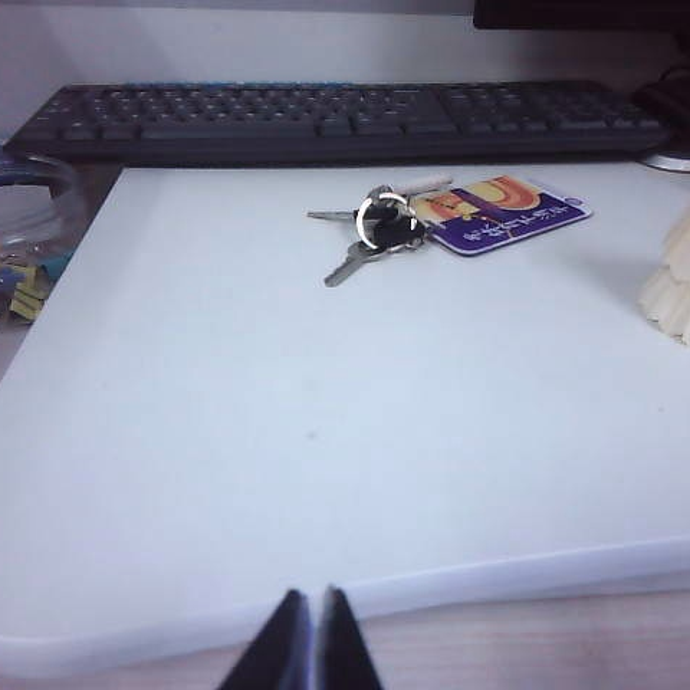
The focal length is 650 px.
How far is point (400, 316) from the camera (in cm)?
30.5
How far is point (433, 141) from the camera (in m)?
0.442
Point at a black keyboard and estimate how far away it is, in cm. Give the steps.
Pixel: (171, 125)
Edges: (23, 126), (658, 121)
Size in the image = sqrt((658 - 23)**2 + (126 - 121)**2) = 635 px
Real size ~ 43.3 cm
Distance = focal length * real size / size in the image = 650 * 43.3 / 635 = 44.3 cm
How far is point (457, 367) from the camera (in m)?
0.277
